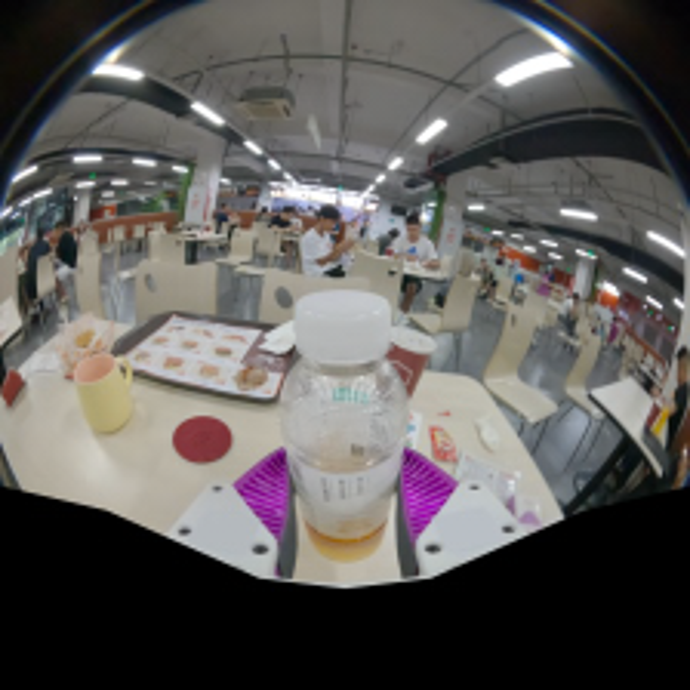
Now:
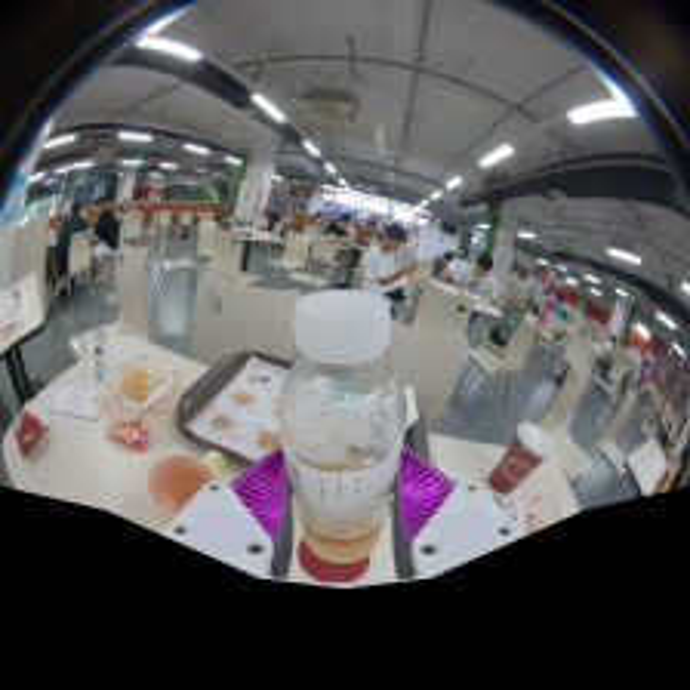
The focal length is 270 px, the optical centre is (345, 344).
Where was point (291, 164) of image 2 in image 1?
[236, 166]
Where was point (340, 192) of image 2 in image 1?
[287, 187]
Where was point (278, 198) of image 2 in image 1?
[225, 200]
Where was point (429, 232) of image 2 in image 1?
[380, 216]
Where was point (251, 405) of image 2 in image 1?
[164, 343]
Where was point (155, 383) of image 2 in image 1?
[95, 333]
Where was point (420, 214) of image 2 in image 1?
[368, 199]
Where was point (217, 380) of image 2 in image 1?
[141, 330]
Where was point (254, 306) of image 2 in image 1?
[179, 280]
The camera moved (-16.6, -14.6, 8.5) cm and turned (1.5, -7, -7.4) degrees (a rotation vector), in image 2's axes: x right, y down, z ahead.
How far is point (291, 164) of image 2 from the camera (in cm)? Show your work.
Same point in image 1: (236, 166)
Lens distortion: too large to triangulate
Estimated depth ≈ 642.0 cm
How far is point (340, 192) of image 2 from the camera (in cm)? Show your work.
Same point in image 1: (287, 187)
Lens distortion: too large to triangulate
Estimated depth ≈ 695.4 cm
